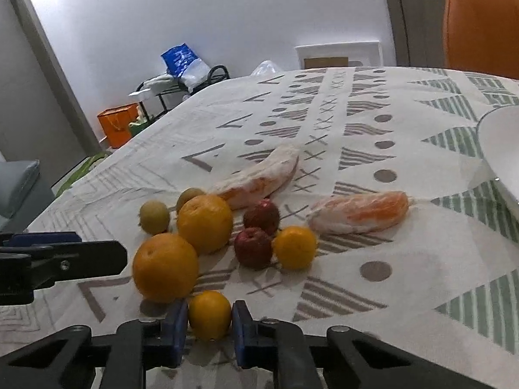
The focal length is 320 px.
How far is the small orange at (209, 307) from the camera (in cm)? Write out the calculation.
Physical span ≈ 2.1 cm
Endpoints: (209, 290), (209, 340)
Span in the image = 340 - 290 = 50 px
Distance from the camera = focal length * physical span / span in the image = 320 * 2.1 / 50 = 13.4 cm
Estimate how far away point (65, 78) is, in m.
2.268
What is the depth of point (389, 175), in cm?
21.6
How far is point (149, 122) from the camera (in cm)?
215.1
